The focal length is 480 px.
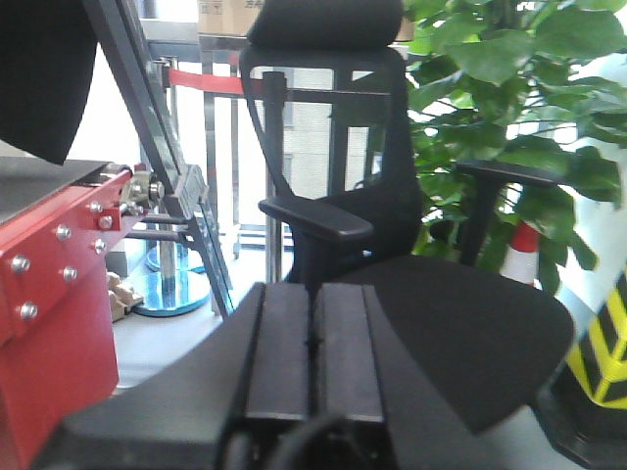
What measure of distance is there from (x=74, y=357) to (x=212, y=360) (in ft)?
2.046

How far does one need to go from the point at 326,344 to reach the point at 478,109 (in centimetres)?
122.8

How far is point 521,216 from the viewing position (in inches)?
48.40

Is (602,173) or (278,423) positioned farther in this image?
(602,173)

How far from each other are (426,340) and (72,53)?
0.703m

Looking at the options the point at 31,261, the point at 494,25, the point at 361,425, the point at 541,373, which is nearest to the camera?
the point at 361,425

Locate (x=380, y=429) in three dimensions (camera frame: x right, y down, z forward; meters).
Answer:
(0.011, 0.031, 0.069)

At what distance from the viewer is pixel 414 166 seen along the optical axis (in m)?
1.196

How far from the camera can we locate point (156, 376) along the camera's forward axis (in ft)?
0.262

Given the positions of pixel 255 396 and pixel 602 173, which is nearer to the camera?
pixel 255 396

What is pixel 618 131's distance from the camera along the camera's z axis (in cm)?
125.1

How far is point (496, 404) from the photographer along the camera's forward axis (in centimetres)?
72.2

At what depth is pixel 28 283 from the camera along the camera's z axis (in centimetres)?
48.0

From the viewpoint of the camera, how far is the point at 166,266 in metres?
1.835

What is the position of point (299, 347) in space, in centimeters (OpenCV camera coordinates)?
(-0.1, 2.6, 9.0)

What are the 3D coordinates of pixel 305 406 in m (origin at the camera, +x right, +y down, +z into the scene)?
(0.000, 0.031, 0.076)

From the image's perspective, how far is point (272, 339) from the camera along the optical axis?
9.3 centimetres

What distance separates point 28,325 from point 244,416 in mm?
492

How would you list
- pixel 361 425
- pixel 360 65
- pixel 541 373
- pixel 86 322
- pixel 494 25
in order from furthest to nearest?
pixel 494 25 → pixel 360 65 → pixel 541 373 → pixel 86 322 → pixel 361 425

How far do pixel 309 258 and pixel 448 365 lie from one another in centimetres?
28.7

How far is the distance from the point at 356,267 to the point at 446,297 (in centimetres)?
24.4

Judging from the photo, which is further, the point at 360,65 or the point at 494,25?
the point at 494,25

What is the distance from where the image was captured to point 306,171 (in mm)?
1064
